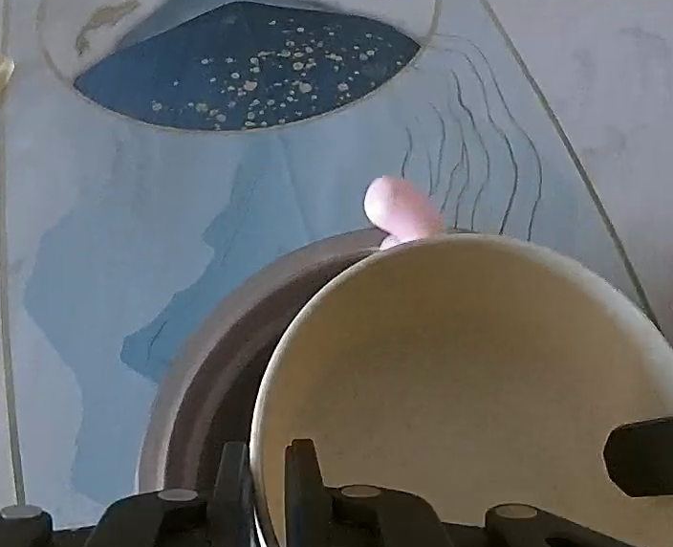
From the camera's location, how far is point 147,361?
298 millimetres

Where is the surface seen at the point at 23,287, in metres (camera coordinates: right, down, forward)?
(-0.145, 0.006, 0.312)

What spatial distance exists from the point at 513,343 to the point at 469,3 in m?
0.300

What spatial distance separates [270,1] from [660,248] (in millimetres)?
263

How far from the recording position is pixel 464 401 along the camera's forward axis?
0.597 feet

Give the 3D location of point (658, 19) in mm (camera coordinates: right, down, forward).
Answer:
(219, -169, 426)

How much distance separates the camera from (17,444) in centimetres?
27.6

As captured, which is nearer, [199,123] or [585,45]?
[199,123]

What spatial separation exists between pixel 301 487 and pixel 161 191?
246 millimetres

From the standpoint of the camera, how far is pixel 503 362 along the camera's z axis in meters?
0.185

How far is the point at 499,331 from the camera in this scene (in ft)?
0.602

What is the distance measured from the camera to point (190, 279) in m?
0.319

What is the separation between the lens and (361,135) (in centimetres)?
36.2

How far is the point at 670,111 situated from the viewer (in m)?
0.385

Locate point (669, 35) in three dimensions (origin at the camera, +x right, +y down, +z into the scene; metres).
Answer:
(0.222, -0.155, 0.419)

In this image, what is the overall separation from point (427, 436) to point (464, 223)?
178mm

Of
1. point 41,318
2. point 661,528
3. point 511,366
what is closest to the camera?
point 661,528

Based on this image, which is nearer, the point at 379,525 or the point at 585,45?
the point at 379,525

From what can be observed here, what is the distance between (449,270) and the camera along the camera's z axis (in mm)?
173

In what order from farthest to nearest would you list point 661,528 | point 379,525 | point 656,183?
point 656,183
point 661,528
point 379,525

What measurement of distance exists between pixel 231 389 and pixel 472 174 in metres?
0.174

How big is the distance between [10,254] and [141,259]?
0.218 ft

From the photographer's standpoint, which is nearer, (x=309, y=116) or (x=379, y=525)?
(x=379, y=525)
